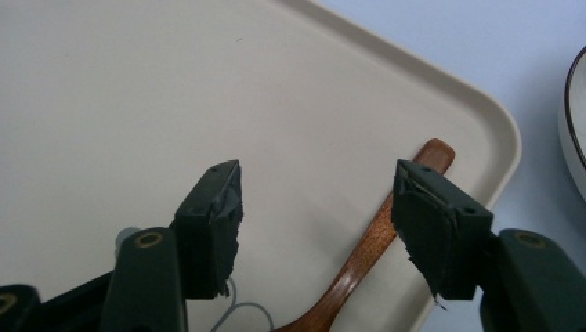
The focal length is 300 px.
camera depth of the surface at (281, 177) (inches):
6.3
camera depth of the surface at (441, 170) (inches):
6.0
camera depth of the surface at (424, 65) (inches):
7.0
